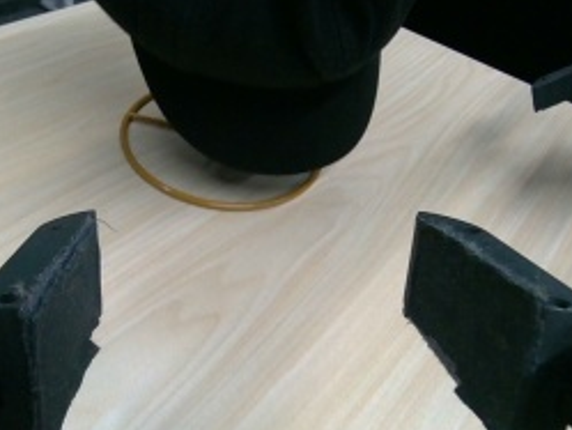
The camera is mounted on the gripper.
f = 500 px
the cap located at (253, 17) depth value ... 23.0 centimetres.
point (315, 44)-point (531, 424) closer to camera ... Point (531, 424).
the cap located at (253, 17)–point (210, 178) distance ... 15.3 centimetres.
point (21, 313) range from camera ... 6.2 centimetres.
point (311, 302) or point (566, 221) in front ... Point (311, 302).
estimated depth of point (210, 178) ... 36.2 centimetres.
